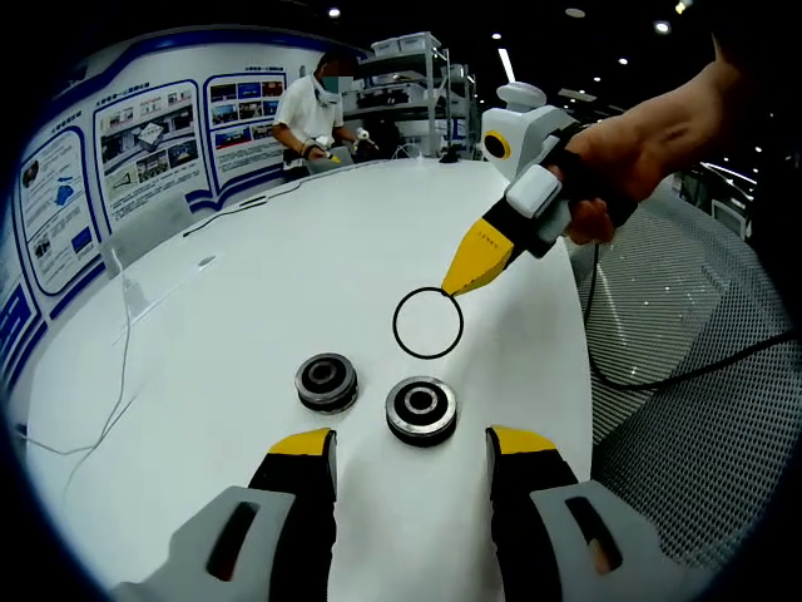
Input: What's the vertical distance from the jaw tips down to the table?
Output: 0.04 metres
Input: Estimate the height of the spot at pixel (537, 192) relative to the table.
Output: 0.12 metres
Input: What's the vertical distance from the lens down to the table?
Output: 0.15 metres
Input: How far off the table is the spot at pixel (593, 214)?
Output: 0.11 metres
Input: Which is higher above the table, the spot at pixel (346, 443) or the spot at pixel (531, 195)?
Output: the spot at pixel (531, 195)
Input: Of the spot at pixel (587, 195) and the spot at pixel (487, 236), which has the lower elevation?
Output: the spot at pixel (487, 236)
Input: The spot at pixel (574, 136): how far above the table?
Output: 0.17 metres
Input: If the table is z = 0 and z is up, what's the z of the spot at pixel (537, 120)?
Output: 0.17 metres
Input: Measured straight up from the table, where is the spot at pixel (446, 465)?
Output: 0.00 metres
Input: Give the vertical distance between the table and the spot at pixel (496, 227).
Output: 0.10 metres
